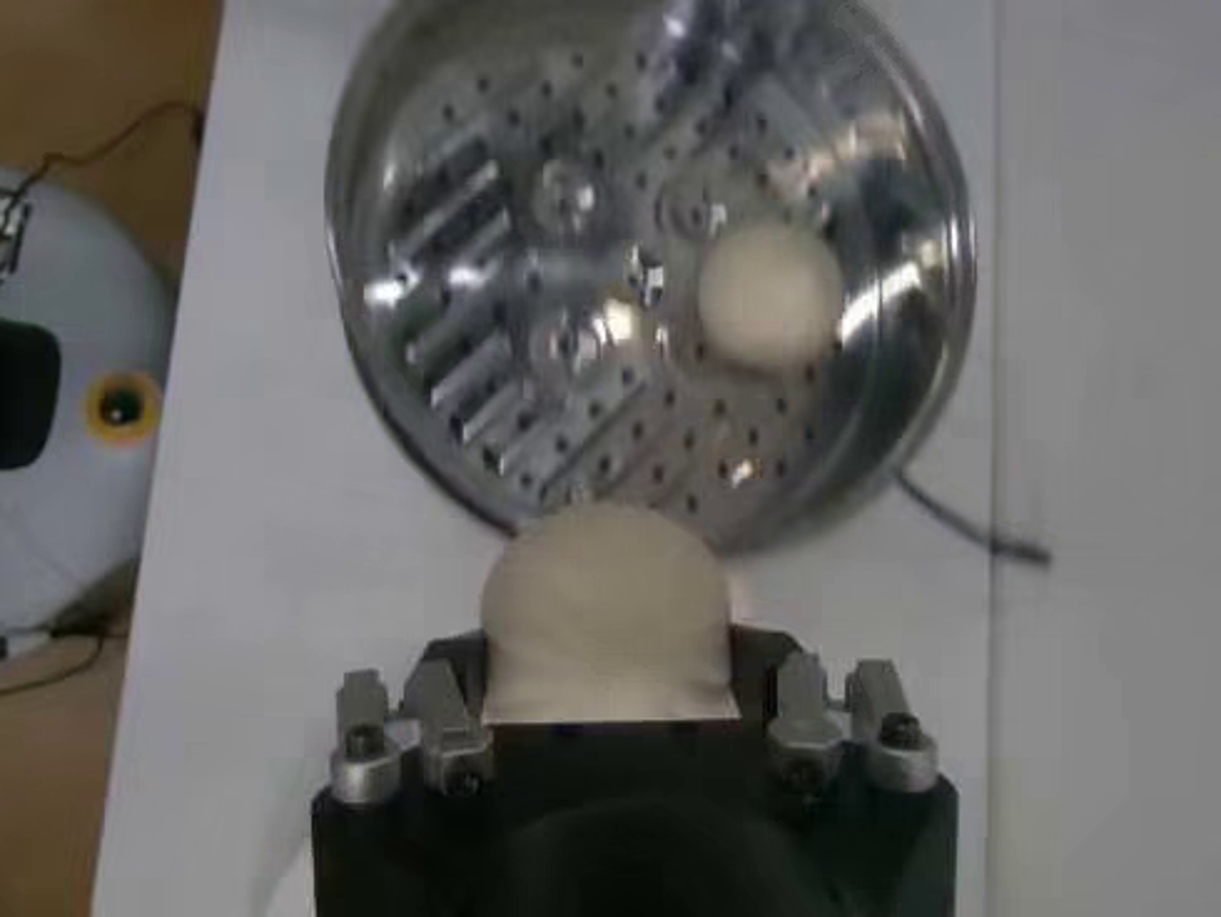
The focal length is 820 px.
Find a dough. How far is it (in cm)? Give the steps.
Location: (768, 275)
Edge pixels: (771, 223), (771, 370)
Size in the image = 370 − 223 = 147 px
True size ≈ 7.5 cm
Depth = focal length × true size / size in the image = 820 × 7.5 / 147 = 41.8 cm
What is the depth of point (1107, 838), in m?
0.609
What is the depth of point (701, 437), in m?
0.430
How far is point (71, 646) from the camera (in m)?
1.163
